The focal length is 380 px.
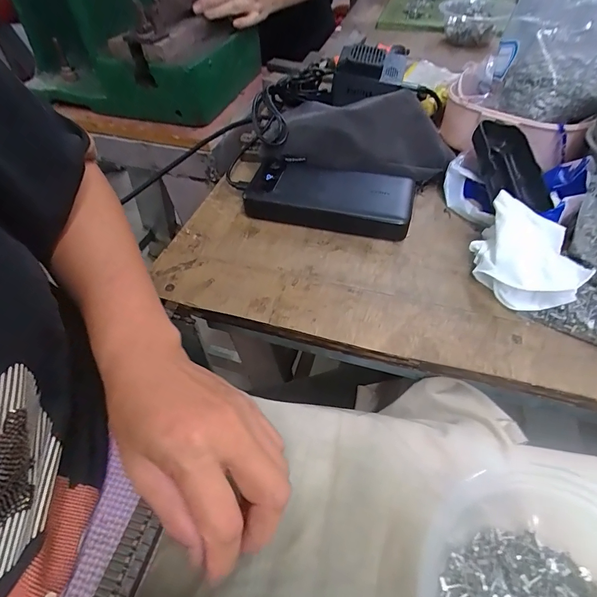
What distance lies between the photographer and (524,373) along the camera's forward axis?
253 mm

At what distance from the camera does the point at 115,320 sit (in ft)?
0.742

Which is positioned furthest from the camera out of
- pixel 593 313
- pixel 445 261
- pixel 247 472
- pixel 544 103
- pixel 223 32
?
pixel 223 32

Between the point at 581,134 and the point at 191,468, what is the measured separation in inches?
16.78

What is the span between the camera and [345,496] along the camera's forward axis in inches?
9.07

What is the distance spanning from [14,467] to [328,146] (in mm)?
351

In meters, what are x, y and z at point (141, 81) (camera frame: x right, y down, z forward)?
(-0.230, -0.318, 0.551)

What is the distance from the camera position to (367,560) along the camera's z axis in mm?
209

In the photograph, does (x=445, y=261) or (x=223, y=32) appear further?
(x=223, y=32)

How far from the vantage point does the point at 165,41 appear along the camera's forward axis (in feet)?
1.765

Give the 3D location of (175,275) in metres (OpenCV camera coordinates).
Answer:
(-0.106, -0.020, 0.323)

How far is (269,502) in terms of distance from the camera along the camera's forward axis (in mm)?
176

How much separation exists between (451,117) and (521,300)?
0.251m

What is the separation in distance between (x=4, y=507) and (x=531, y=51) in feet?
1.744

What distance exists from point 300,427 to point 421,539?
0.321 ft

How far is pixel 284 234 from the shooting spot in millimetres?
354

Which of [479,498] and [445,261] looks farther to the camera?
[445,261]

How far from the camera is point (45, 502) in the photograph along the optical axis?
0.204m

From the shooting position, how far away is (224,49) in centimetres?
57.8

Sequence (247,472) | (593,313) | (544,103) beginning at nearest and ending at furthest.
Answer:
(247,472)
(593,313)
(544,103)

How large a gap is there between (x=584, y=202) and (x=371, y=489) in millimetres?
263

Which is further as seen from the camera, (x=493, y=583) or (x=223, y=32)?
(x=223, y=32)

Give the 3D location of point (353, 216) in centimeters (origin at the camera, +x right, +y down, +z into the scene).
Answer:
(4.9, -7.3, 33.7)
